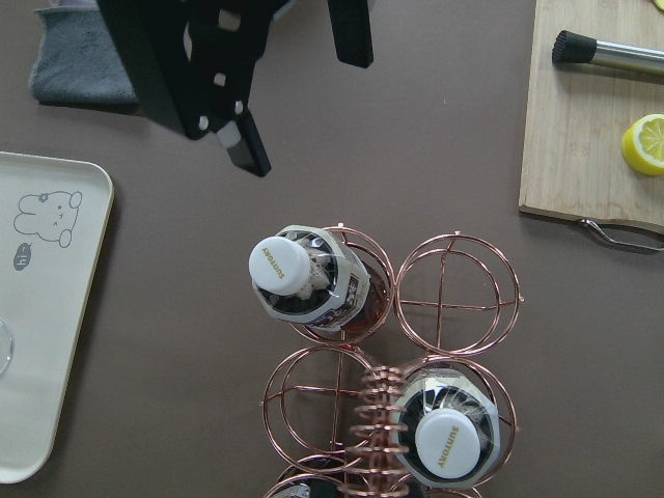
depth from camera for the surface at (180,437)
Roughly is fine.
around 44 cm
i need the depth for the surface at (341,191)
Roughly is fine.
around 50 cm
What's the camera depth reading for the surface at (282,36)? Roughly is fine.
around 54 cm
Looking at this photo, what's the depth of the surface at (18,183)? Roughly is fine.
around 50 cm
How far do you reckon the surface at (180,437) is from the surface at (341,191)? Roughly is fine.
around 28 cm
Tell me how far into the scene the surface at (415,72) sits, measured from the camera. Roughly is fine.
around 54 cm
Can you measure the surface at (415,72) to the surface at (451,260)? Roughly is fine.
around 22 cm
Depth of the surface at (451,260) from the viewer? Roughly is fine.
around 49 cm
